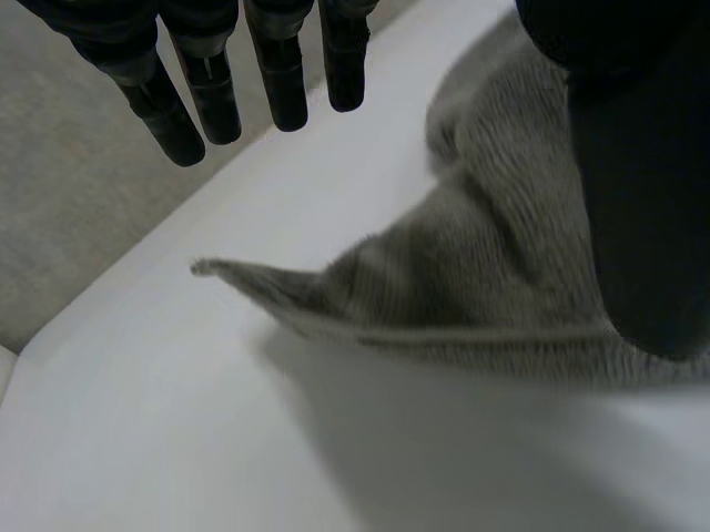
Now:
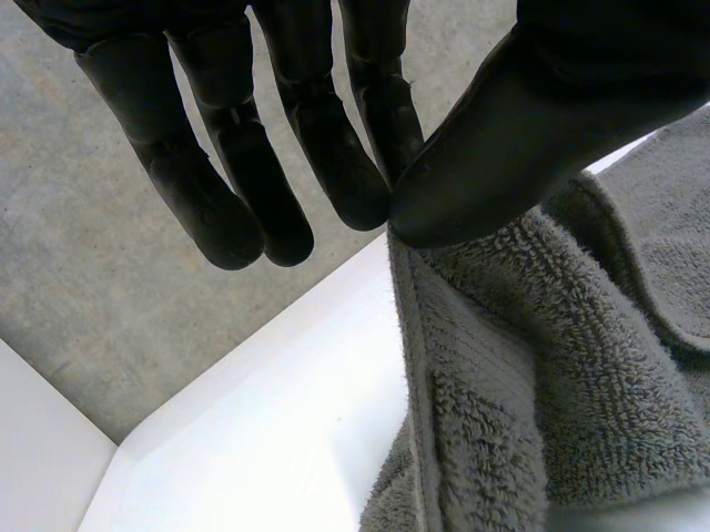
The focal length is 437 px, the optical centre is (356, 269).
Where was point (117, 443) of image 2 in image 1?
[16, 353]
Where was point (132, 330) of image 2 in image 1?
[12, 233]
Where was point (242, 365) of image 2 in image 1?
[148, 256]
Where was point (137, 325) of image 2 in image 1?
[16, 226]
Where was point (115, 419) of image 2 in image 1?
[10, 329]
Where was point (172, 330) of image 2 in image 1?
[61, 230]
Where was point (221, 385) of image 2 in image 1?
[128, 277]
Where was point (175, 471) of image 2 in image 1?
[96, 353]
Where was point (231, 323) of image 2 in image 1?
[128, 219]
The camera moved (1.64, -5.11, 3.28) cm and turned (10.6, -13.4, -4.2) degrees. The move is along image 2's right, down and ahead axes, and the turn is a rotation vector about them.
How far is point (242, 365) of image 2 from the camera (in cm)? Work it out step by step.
Match in image 1: (148, 256)
Lens distortion: small
Without the rotation = (148, 256) rotated by (-10.6, 13.4, 4.2) degrees = (260, 325)
Shift in y = 325 - 365 = -40 px
Pixels from centre = 325 - 269 = 56 px
Depth = (focal length * move down - pixels from centre * move ahead) / shift = (437 * (-5.11) - 56 * 3.28) / (-40) = (-2233.07 - 183.68) / (-40) = -2416.75 / (-40) = 60.4 cm
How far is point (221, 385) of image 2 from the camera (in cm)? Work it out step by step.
Match in image 1: (128, 277)
Lens distortion: small
Without the rotation = (128, 277) rotated by (-10.6, 13.4, 4.2) degrees = (241, 343)
Shift in y = 343 - 385 = -42 px
Pixels from centre = 343 - 269 = 74 px
Depth = (focal length * move down - pixels from centre * move ahead) / shift = (437 * (-5.11) - 74 * 3.28) / (-42) = (-2233.07 - 242.72) / (-42) = -2475.79 / (-42) = 58.9 cm
